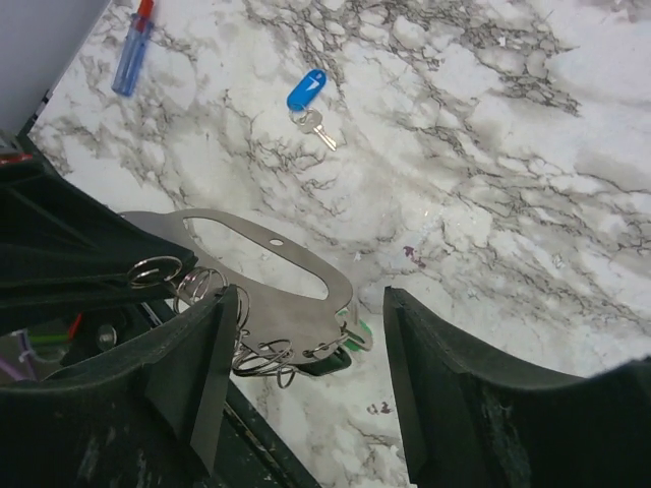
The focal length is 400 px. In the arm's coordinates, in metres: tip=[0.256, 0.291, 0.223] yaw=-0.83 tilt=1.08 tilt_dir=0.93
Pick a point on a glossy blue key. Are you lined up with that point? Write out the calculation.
Glossy blue key: pixel (312, 83)
Going straight down, the gripper lands at: (347, 302)
Gap right in the picture: about -0.078 m
Gap up in the picture: about 0.222 m
Picture right, in the arm's axes = (cos(yaw), sin(yaw)) = (cos(-0.83), sin(-0.83)) = (0.675, -0.738)
Picture up, in the arm's axes = (-sin(yaw), cos(yaw)) = (0.738, 0.675)
Move = gap right * picture right + gap up * picture up = -0.078 * (0.675, -0.738) + 0.222 * (0.738, 0.675) = (0.111, 0.207) m
Goal = tip + move = (0.256, 0.291) + (0.111, 0.207) = (0.367, 0.498) m
Distance to move = sqrt(0.111^2 + 0.207^2) = 0.235 m
Lined up (within 0.02 m)? 0.235 >= 0.02, so no
